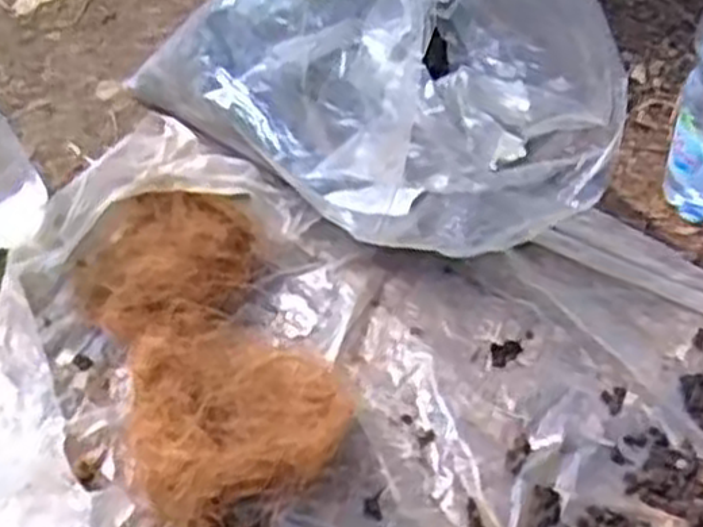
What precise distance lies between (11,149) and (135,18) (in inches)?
11.25

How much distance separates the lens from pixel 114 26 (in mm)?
1046

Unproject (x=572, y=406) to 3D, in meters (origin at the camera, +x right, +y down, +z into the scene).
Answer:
(0.153, 0.098, 0.694)

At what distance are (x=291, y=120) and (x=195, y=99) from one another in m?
0.129

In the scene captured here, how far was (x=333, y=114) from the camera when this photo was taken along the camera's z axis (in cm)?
74.2

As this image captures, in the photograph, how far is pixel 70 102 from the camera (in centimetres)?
97.5

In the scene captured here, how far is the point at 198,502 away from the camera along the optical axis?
619 millimetres

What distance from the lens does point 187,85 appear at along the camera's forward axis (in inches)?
33.80

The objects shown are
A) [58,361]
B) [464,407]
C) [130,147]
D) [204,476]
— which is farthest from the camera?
[130,147]

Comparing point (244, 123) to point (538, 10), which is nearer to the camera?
point (538, 10)

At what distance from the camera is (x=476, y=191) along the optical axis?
689mm

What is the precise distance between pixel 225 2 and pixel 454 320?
0.320 meters

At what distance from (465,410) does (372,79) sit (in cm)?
23.8

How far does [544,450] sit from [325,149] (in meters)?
0.265

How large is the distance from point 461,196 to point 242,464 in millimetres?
229

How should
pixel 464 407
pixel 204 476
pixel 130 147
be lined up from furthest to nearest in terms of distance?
pixel 130 147
pixel 464 407
pixel 204 476

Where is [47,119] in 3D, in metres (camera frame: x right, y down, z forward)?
(-0.285, -0.136, 0.953)

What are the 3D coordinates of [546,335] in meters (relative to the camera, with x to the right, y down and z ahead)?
(0.143, 0.052, 0.729)

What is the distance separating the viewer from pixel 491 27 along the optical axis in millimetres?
793

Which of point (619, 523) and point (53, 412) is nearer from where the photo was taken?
point (619, 523)

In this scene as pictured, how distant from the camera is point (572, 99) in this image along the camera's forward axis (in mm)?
700

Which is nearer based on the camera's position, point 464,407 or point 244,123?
point 464,407

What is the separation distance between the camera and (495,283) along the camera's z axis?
0.769 metres
